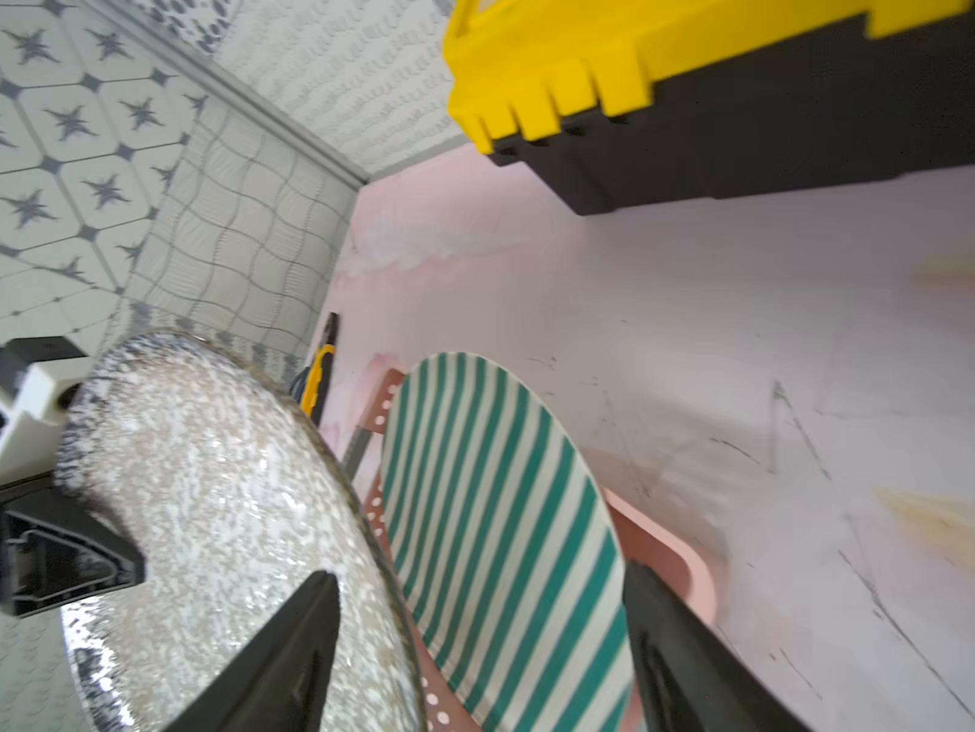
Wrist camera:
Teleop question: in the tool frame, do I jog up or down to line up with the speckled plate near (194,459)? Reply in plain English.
In the gripper's frame, pointing straight at the speckled plate near (194,459) requires the gripper to move down.

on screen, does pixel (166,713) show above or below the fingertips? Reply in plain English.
In the camera image, pixel (166,713) is below the fingertips.

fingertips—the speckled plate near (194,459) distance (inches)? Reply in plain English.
Right now, the speckled plate near (194,459) is 7.0 inches from the gripper tips.

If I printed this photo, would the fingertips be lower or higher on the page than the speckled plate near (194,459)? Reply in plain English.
In the photo, the fingertips appear lower than the speckled plate near (194,459).

